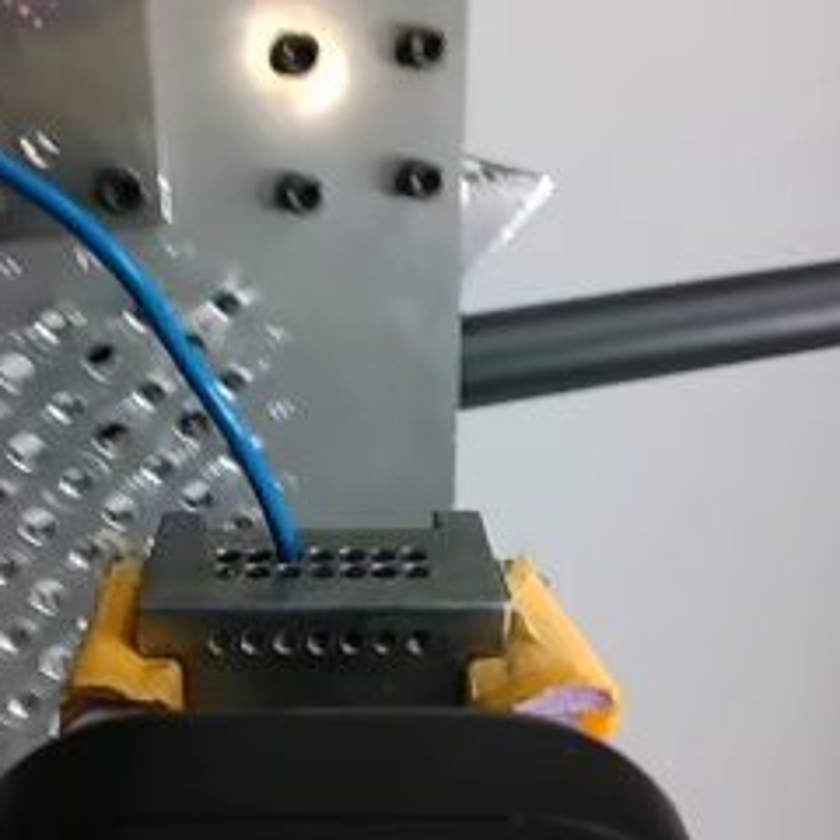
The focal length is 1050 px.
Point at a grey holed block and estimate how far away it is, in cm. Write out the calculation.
Position in the image: (320, 614)
Endpoints: (134, 610), (509, 610)
Size in pixels = 509 - 134 = 375 px
True size ≈ 4.2 cm
Depth = focal length · true size / size in pixels = 1050 · 4.2 / 375 = 11.8 cm
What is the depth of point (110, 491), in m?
0.260
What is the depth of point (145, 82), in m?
0.223
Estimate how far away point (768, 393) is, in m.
0.380
